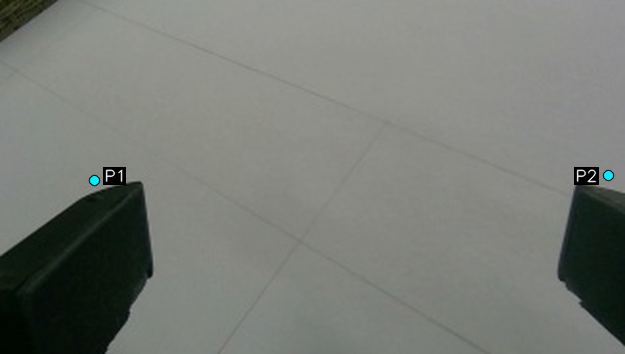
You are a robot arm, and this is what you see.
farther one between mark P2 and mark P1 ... Mark P1.
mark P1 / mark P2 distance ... 30.1 cm.
